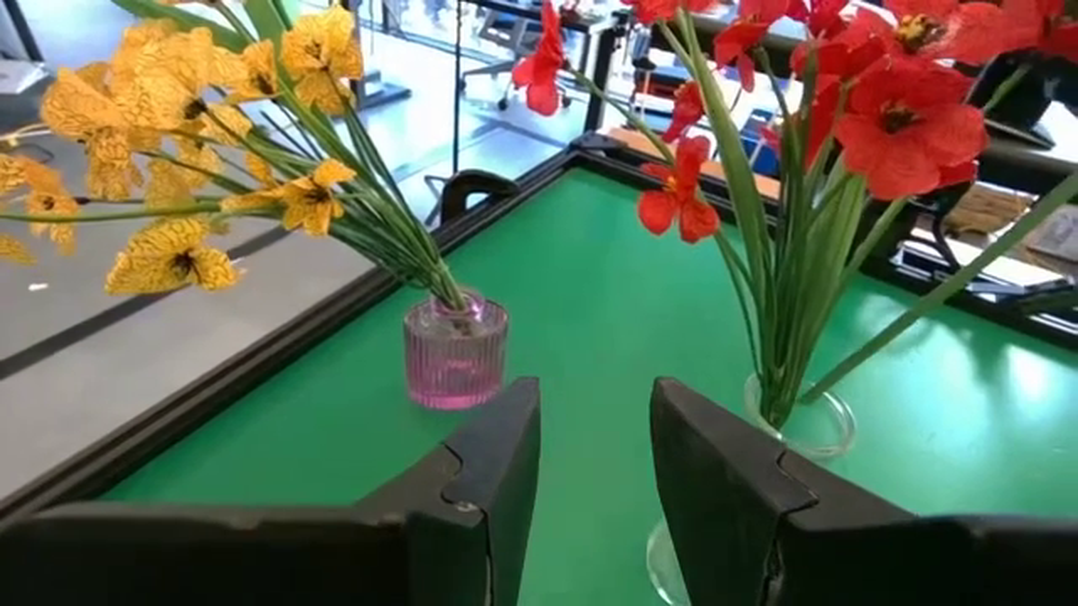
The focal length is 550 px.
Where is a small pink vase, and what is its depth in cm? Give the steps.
Position in the image: (455, 350)
Endpoints: (406, 353), (504, 347)
Span in pixels = sqrt((504 - 406)^2 + (353 - 347)^2) = 98 px
Real span: about 6.2 cm
Distance from the camera = focal length * real span / span in pixels = 550 * 6.2 / 98 = 34.8 cm
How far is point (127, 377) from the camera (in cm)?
147.0
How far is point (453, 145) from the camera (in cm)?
284.8
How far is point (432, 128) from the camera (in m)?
3.00
